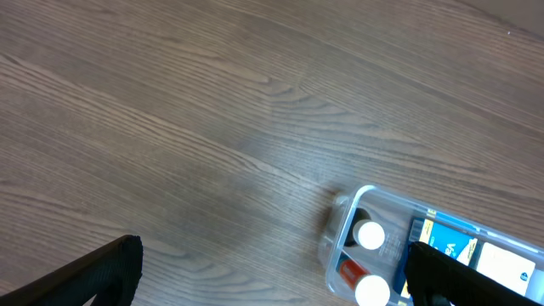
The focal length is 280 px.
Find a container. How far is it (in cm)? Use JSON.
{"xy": [412, 221], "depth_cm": 42.0}
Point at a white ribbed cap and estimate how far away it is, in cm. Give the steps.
Position in the image: (372, 292)
Edge pixels: (355, 290), (389, 290)
Span in pixels = 389 - 355 = 34 px
True span ~ 3.4 cm
Depth = focal length * true span / span in pixels = 280 * 3.4 / 34 = 28.0 cm
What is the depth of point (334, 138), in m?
0.42
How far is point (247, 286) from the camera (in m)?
0.39
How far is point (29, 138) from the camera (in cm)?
38.7
